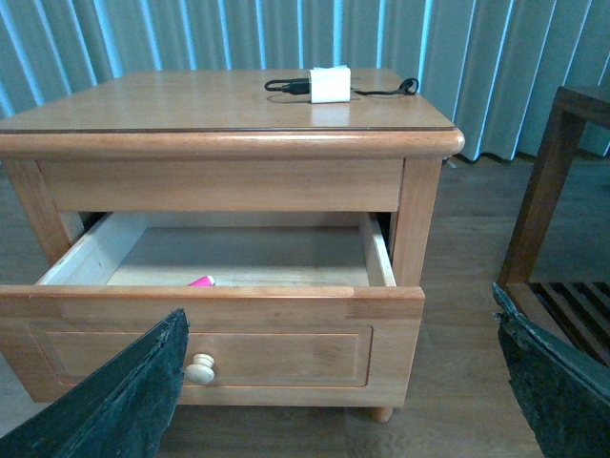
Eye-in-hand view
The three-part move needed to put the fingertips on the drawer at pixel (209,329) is 91 mm left, 163 mm down and 162 mm forward.
